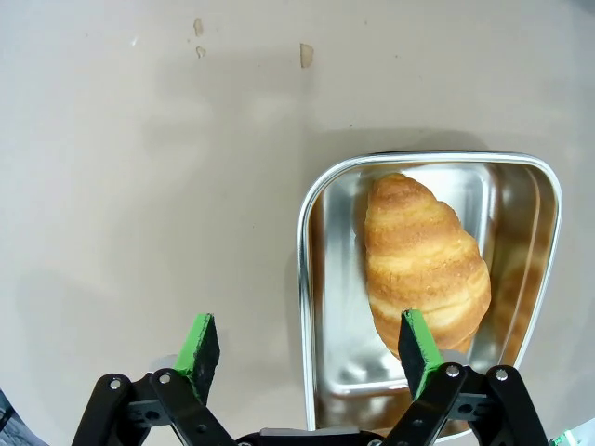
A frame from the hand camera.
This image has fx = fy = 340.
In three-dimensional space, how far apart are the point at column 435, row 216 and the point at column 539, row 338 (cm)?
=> 17.9 centimeters
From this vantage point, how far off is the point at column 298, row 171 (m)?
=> 0.175 meters
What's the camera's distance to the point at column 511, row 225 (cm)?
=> 16.9 centimeters
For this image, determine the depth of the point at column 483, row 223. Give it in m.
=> 0.181 meters
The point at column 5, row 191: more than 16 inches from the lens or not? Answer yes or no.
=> no
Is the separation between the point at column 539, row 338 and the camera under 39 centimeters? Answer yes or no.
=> yes
